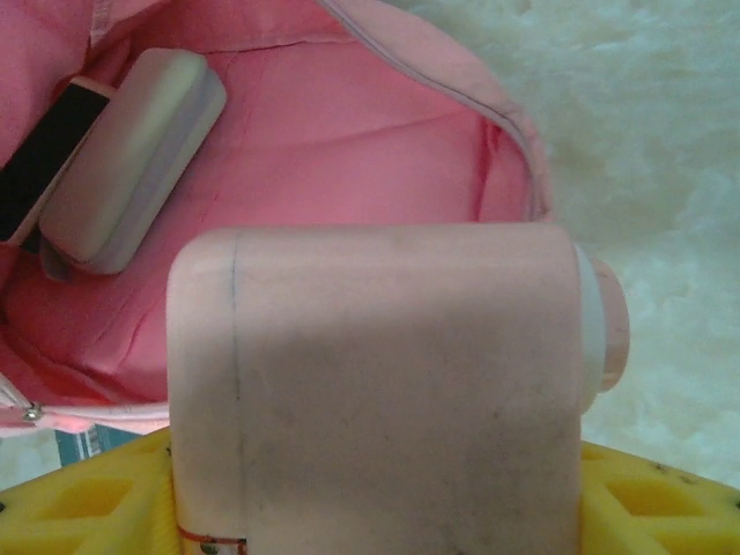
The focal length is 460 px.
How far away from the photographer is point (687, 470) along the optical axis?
0.245 meters

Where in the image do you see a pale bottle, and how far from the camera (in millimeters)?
[382,383], 62 millimeters

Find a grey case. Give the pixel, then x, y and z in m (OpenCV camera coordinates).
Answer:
(128, 156), at (-0.137, -0.071, 0.255)

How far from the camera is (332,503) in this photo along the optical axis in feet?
0.207

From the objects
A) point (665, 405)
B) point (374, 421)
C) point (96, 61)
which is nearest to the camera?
point (374, 421)

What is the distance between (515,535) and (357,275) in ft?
0.139

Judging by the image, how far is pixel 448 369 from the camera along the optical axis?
0.063m

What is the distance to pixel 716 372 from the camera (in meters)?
0.254

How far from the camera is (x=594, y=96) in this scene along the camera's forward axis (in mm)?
316

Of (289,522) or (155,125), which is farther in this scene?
(155,125)

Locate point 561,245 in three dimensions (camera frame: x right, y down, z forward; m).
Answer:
(0.028, -0.005, 0.066)

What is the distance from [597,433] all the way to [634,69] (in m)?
0.247

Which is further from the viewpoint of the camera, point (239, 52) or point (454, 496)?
point (239, 52)

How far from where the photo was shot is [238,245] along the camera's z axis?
6.5cm

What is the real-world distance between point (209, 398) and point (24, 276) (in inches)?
11.49

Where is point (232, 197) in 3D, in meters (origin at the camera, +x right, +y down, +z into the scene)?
(-0.078, -0.049, 0.259)

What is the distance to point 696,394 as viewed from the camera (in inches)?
9.97

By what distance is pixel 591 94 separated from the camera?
0.317 m

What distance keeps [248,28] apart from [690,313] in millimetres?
317
